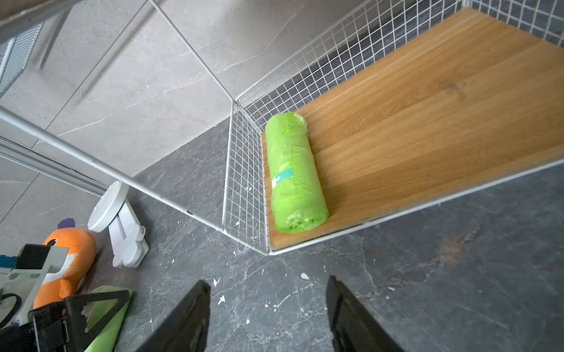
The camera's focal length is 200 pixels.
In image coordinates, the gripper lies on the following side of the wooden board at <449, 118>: left.
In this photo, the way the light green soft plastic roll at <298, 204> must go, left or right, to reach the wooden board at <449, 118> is right.
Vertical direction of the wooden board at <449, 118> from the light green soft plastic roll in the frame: up
